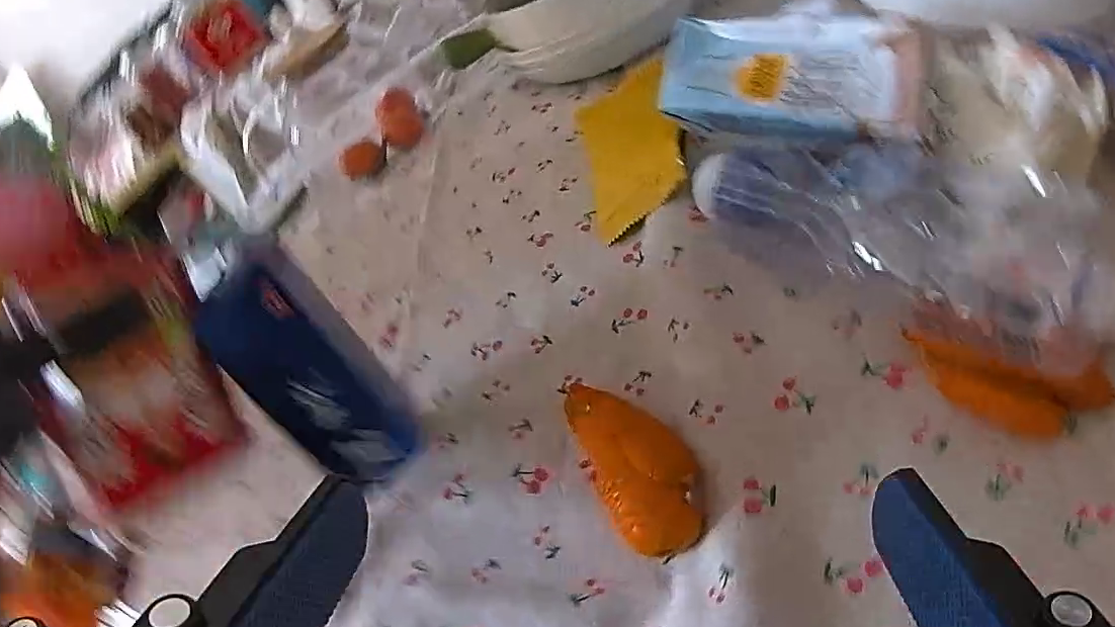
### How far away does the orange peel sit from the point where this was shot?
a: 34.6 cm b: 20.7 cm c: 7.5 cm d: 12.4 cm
b

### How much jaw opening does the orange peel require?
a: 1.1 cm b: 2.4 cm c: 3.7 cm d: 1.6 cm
c

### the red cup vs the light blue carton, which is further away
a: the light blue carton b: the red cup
a

